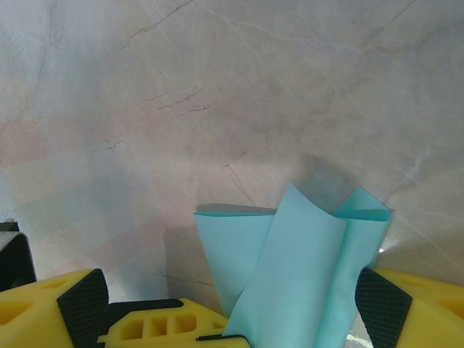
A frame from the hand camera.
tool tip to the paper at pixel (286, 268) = 2.1cm
